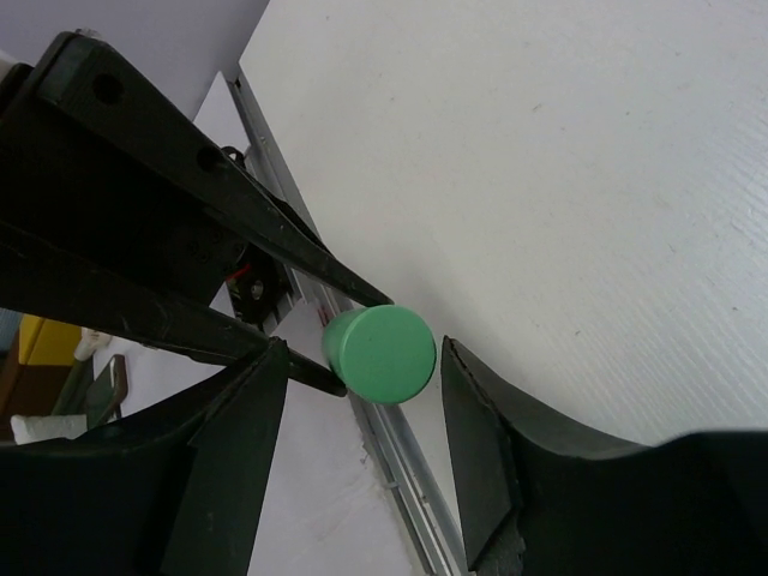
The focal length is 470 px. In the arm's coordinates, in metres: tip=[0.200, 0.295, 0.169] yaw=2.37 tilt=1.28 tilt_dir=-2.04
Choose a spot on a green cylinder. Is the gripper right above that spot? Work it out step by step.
Green cylinder: at (379, 348)
Where the gripper would land: (569, 380)
Error right in the picture ≈ 0.011 m, after correcting for the viewing angle (in raw pixels, the point is left of the landing spot)
Error up in the picture ≈ -0.002 m
Picture right, in the arm's axes = (cos(yaw), sin(yaw)) = (cos(2.37), sin(2.37)) = (-0.717, 0.697)
Picture up, in the arm's axes = (-sin(yaw), cos(yaw)) = (-0.697, -0.717)
Move = error right × picture right + error up × picture up = 0.011 × (-0.717, 0.697) + (-0.002) × (-0.697, -0.717) = (-0.006, 0.009) m
Target = tip + move = (0.200, 0.295) + (-0.006, 0.009) = (0.194, 0.304) m
Length of the move = √((-0.006)² + 0.009²) = 0.011 m
Lined up (within 0.02 m)? 0.011 < 0.02, so yes
